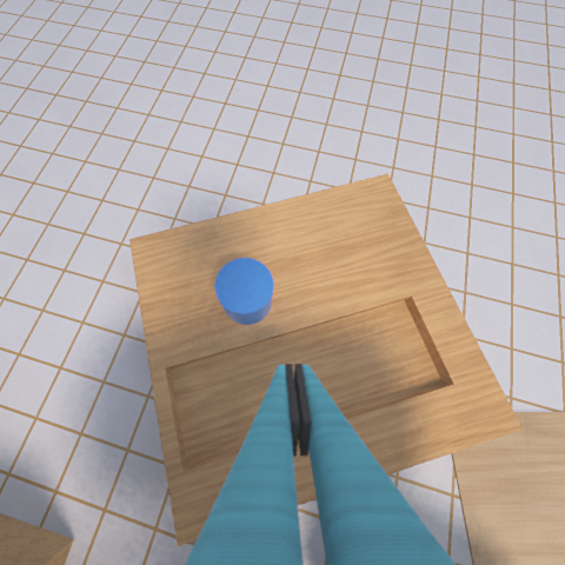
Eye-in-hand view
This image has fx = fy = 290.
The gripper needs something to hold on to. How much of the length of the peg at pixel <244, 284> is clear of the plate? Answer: 0.026 meters.
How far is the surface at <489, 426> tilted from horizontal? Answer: 0 deg.
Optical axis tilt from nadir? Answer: 19 deg.
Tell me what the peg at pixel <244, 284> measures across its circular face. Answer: 0.026 meters.
